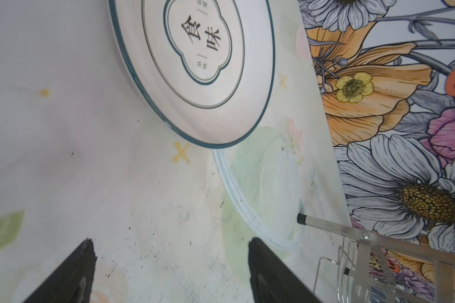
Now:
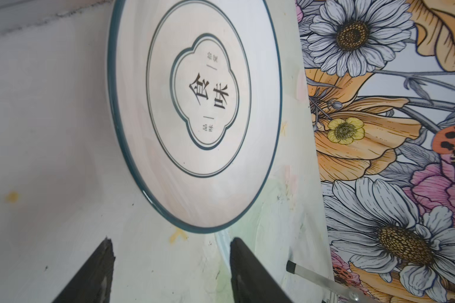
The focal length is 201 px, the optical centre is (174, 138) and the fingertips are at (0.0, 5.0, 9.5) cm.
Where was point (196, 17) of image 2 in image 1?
out of view
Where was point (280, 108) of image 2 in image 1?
[274, 54]
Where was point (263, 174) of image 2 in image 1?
[259, 110]
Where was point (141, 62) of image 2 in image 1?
out of view
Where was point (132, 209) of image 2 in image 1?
[138, 124]
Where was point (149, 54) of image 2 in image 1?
out of view
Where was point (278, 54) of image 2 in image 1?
[268, 4]
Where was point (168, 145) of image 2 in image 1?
[165, 73]
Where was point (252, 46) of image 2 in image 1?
out of view
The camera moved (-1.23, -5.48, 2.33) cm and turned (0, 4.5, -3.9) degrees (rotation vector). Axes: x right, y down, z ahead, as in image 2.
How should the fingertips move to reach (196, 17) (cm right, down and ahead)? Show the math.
Same point in image 1: out of view, so can't triangulate
Estimated depth ≈ 15.3 cm
Right of the camera ≈ 1.7 cm
Down from the camera ≈ -8.6 cm
Offset = (right, down, depth) − fingertips = (1.7, -8.6, 15.3) − (0.0, 5.0, 9.5) = (1.7, -13.6, 5.8) cm
Would the fingertips close on that exact spot? no
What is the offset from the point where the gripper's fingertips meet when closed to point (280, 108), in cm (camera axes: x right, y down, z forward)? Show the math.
Same point in image 1: (274, 54)
Lens distortion: small, but non-square pixels can throw off triangulation
Estimated depth ≈ 21.9 cm
Right of the camera ≈ 11.7 cm
Down from the camera ≈ -3.0 cm
Offset = (right, down, depth) − fingertips = (11.7, -3.0, 21.9) − (0.0, 5.0, 9.5) = (11.7, -8.0, 12.4) cm
Would the fingertips close on that exact spot? no
